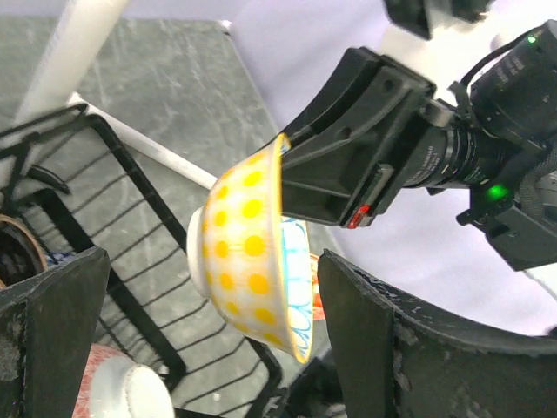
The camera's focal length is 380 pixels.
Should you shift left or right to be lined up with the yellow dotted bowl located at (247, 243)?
right

